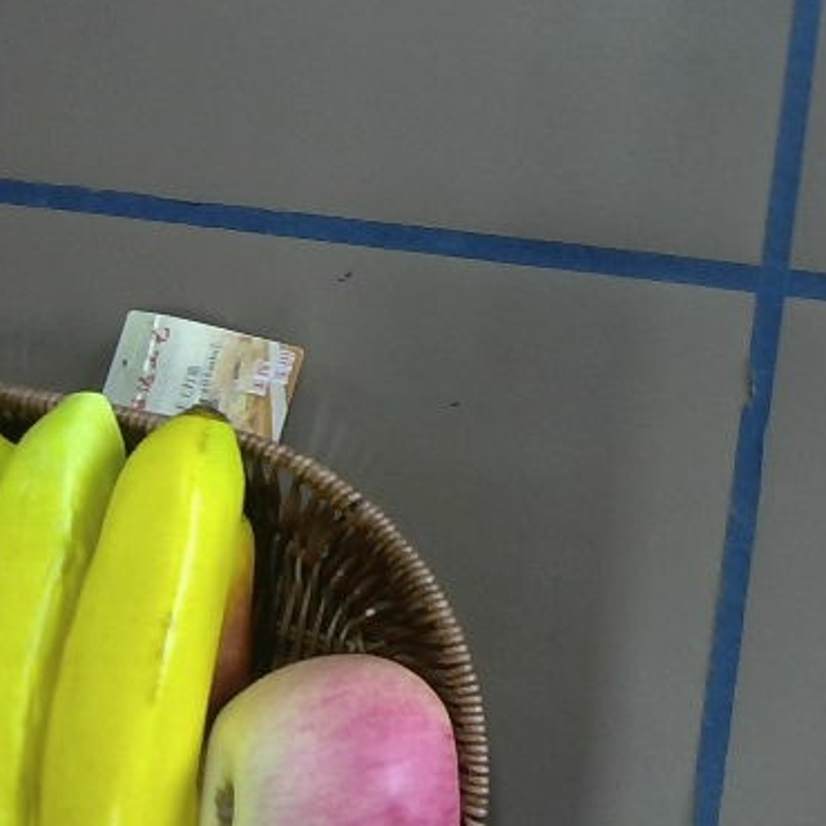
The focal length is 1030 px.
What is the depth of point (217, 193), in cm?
40.8
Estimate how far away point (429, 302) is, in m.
0.394
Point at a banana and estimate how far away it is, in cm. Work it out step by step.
Location: (139, 650)
Edge pixels: (66, 647), (212, 664)
Size in the image = sqrt((212 - 66)^2 + (664 - 647)^2) = 147 px
Physical size: about 4.1 cm
Depth = focal length * physical size / size in the image = 1030 * 4.1 / 147 = 28.7 cm
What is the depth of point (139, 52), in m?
0.418
